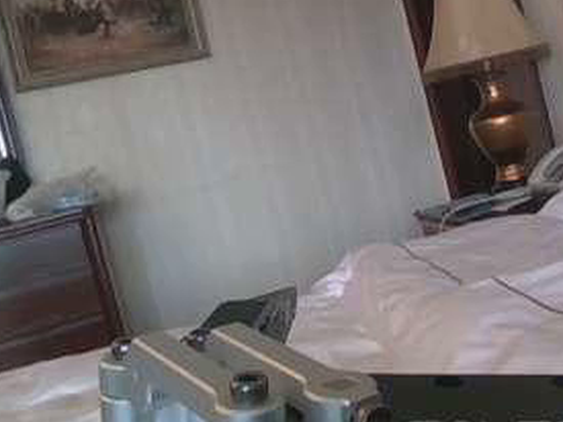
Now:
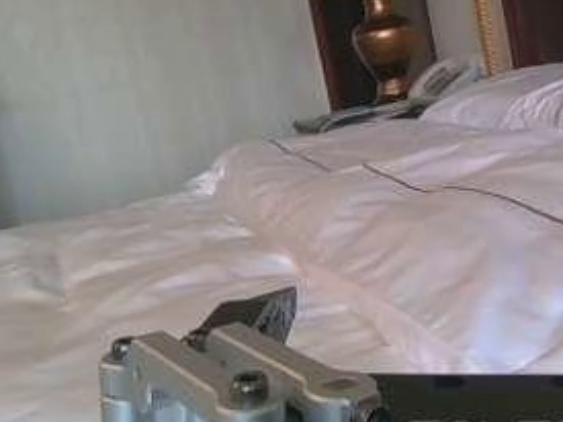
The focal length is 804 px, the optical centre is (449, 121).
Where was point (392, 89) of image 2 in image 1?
[511, 174]
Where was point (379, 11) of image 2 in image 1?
[495, 97]
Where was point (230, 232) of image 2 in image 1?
[362, 347]
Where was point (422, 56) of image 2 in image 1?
[540, 141]
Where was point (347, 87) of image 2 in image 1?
[465, 172]
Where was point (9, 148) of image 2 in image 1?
[147, 242]
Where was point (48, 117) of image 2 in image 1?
[182, 211]
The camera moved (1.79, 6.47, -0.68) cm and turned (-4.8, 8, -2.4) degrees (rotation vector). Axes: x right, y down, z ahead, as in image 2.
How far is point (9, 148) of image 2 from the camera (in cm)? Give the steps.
In image 1: (147, 242)
Lens distortion: small
Without the rotation = (147, 242) rotated by (4.8, -8, 2.4) degrees = (10, 164)
Disparity in y = 164 - 148 = 16 px
Pixels from centre = 164 - 121 = 43 px
Depth = (focal length * move down - pixels from centre * move ahead) / disparity = (804 * 6.47 - 43 * (-0.68)) / 16 = (5201.88 - (-29.24)) / 16 = 5231.12 / 16 = 326.9 cm
